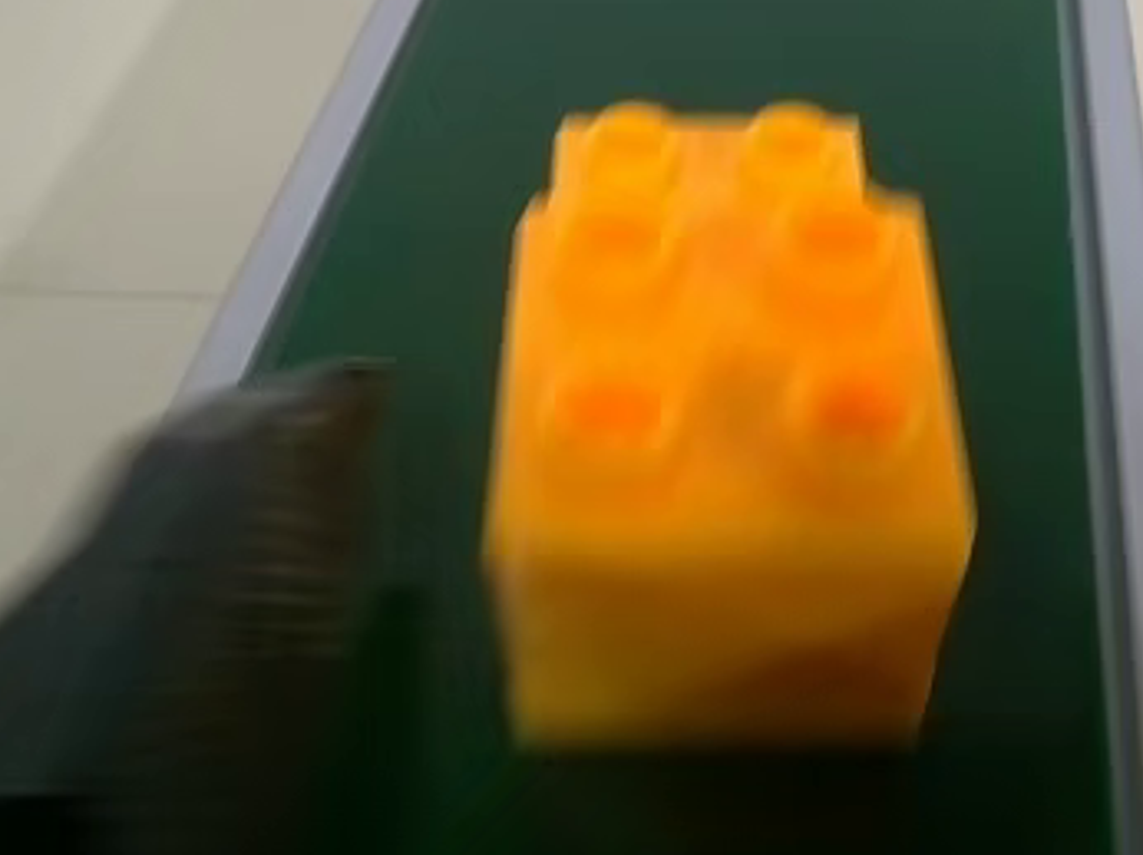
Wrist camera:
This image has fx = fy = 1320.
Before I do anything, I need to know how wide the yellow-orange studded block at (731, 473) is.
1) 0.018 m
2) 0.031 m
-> 2
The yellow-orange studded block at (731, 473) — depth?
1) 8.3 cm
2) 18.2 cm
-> 1
